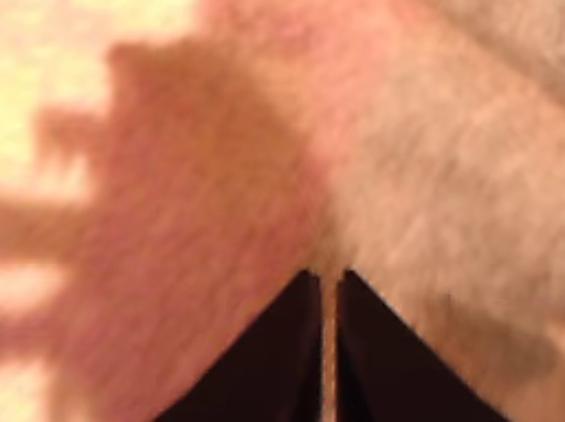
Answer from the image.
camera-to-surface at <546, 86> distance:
153 mm.
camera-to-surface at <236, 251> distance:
171 mm.
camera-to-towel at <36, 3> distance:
167 mm.
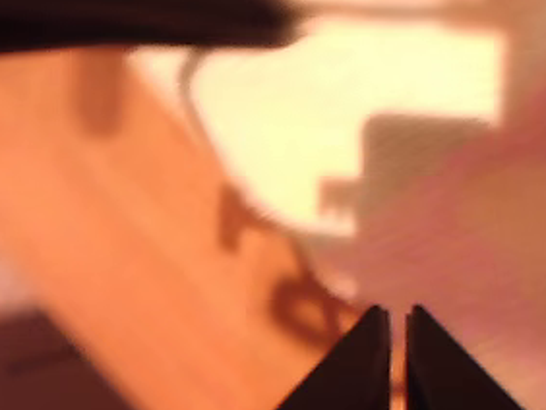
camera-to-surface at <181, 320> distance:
275 mm.
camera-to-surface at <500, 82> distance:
209 mm.
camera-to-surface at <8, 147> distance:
301 mm.
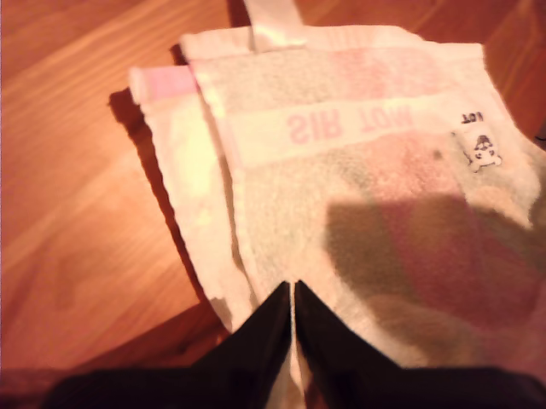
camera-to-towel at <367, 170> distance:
210 mm.
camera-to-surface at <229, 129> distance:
177 mm.
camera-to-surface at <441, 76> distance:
258 mm.
